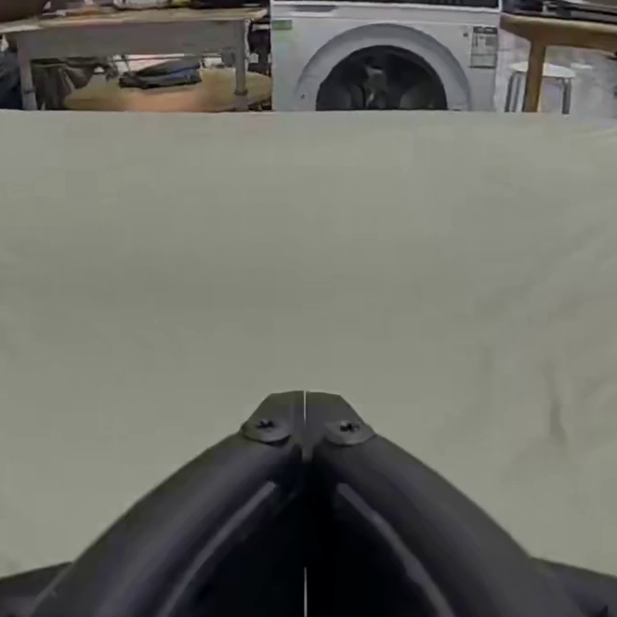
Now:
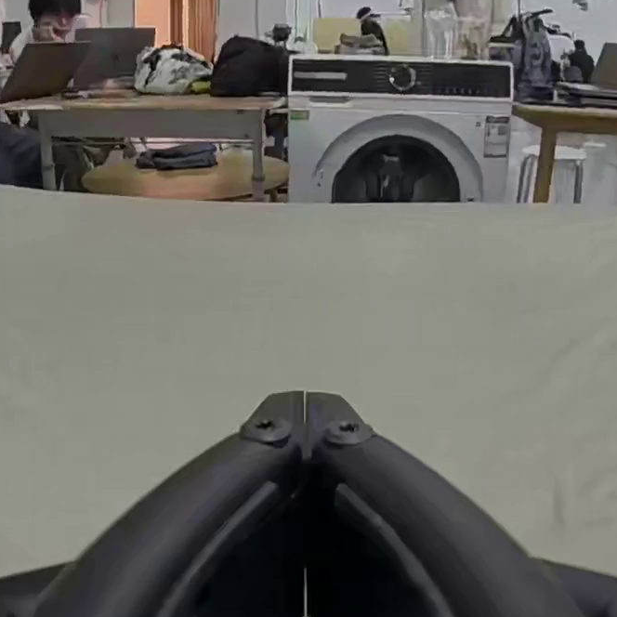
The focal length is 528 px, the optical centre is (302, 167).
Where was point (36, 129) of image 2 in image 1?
[15, 53]
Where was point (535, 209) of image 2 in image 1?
[525, 119]
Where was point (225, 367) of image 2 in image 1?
[205, 272]
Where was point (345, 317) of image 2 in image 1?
[330, 220]
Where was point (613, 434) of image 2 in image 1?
[610, 341]
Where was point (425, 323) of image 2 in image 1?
[412, 226]
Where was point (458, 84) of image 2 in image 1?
out of view
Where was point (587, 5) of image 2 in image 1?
out of view
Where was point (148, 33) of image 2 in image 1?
out of view
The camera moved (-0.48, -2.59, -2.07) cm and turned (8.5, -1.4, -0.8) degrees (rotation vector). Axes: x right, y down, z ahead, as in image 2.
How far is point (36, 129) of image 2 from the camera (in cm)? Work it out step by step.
In image 1: (15, 53)
Lens distortion: too large to triangulate
Estimated depth ~ 170.6 cm
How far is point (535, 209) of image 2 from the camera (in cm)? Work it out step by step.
In image 1: (525, 119)
Lens distortion: too large to triangulate
Estimated depth ~ 96.2 cm
